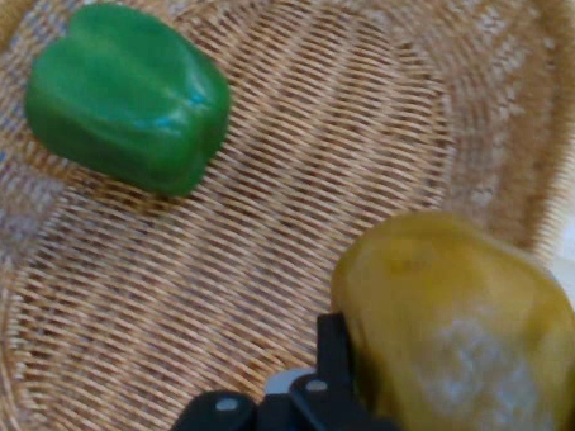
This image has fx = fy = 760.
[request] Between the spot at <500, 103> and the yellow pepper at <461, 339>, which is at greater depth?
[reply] The spot at <500, 103>
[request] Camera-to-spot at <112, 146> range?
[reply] About 32.4 cm
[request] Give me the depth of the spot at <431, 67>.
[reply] About 39.5 cm
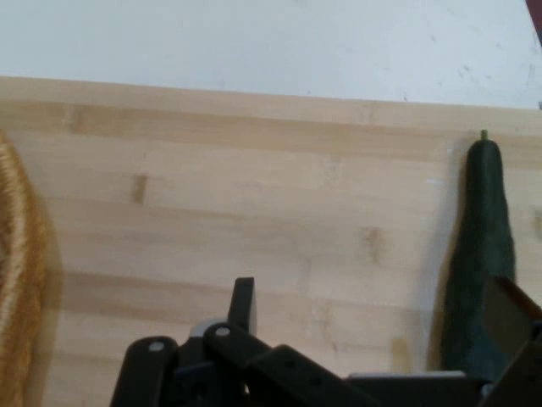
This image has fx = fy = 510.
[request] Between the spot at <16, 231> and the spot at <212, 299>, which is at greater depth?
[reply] The spot at <212, 299>
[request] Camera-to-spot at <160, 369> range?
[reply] About 11.0 cm
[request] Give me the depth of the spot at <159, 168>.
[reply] About 33.6 cm
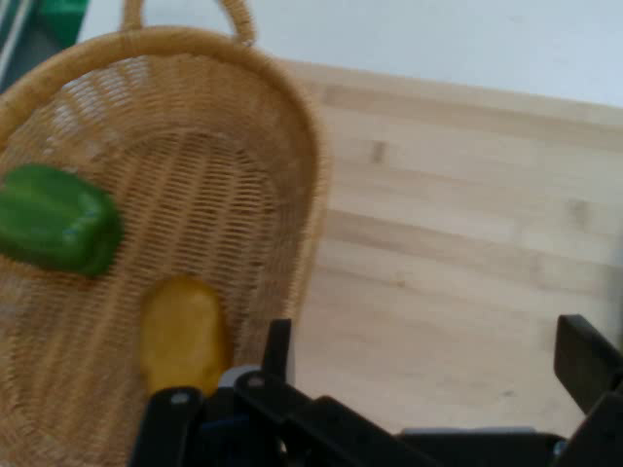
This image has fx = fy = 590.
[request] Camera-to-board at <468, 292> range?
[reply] About 40.7 cm
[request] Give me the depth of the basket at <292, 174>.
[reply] About 44.1 cm
